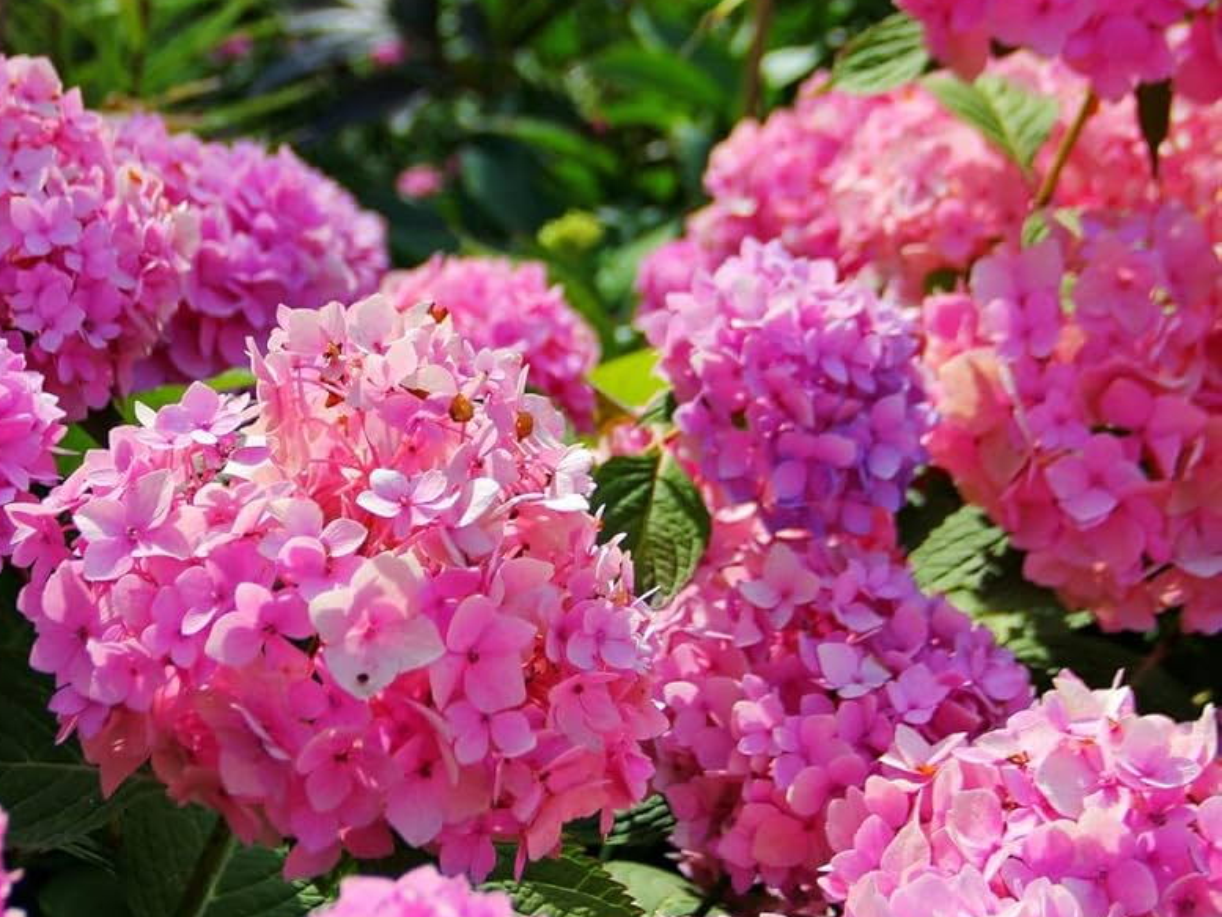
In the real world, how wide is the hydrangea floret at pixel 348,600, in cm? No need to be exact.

Best guess: 16 centimeters.

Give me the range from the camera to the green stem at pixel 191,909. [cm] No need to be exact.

84 centimeters.

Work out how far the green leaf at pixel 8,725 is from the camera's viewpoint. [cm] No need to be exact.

The camera is 88 centimeters from the green leaf at pixel 8,725.

